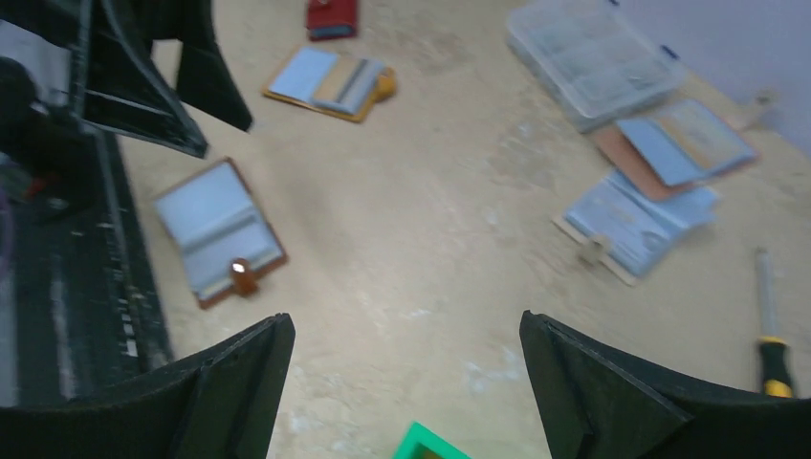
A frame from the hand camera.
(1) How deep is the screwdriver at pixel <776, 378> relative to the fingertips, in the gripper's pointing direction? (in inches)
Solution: 3.4
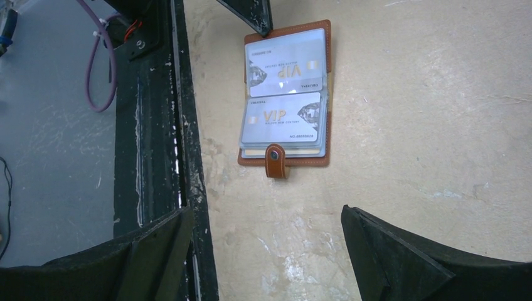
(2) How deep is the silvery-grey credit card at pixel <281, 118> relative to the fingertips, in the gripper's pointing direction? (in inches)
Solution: 6.2
